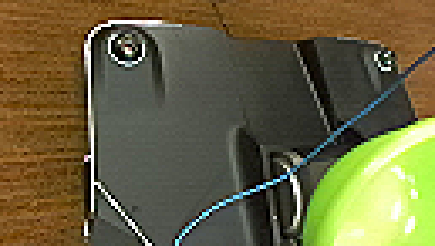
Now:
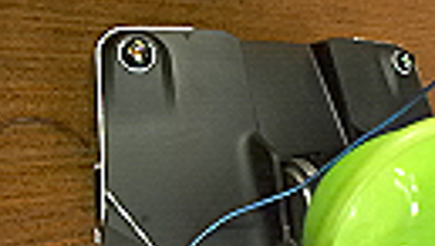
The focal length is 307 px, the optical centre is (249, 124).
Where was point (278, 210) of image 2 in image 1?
[266, 200]
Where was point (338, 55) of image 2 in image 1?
[324, 54]
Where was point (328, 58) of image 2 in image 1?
[315, 58]
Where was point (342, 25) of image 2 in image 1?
[327, 25]
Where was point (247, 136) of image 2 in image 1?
[237, 129]
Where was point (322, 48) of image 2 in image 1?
[308, 48]
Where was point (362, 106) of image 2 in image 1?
[347, 102]
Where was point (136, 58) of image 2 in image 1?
[126, 52]
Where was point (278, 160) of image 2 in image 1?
[266, 150]
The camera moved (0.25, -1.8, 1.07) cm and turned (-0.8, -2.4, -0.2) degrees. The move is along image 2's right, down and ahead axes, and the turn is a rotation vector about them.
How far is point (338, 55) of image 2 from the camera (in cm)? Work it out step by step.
Same point in image 1: (324, 54)
Lens distortion: small
Corrected for the turn = (324, 54) rotated by (0.8, 2.4, 0.2) degrees = (338, 49)
Disparity in y = 49 - 55 = -6 px, too small to triangulate
Depth ≈ 62.5 cm
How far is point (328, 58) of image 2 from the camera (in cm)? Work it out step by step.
Same point in image 1: (315, 58)
Lens distortion: small
Corrected for the turn = (315, 58) rotated by (0.8, 2.4, 0.2) degrees = (329, 53)
Disparity in y = 53 - 58 = -5 px, too small to triangulate
Depth ≈ 62.5 cm
